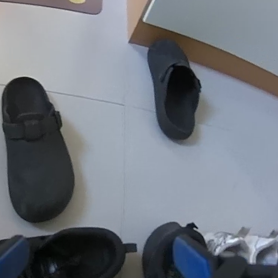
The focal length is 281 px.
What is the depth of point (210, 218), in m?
0.560
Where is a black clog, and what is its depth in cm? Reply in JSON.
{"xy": [36, 148], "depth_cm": 43.6}
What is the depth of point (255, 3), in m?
0.498
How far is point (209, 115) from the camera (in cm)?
67.0
